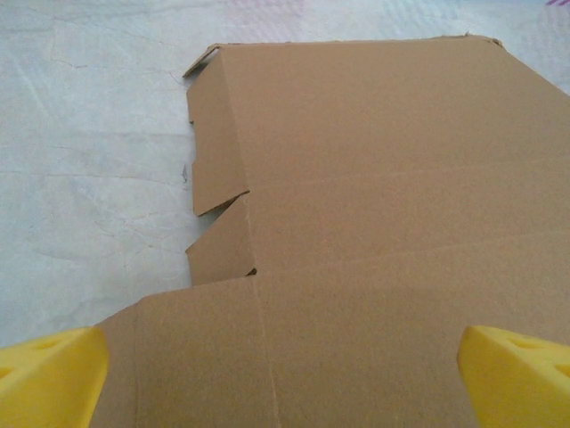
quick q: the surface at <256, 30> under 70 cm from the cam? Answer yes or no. Yes.
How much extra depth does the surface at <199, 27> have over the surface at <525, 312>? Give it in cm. 16.8 cm.
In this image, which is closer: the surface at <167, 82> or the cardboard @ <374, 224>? The cardboard @ <374, 224>.
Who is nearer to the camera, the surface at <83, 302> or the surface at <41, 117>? The surface at <83, 302>.
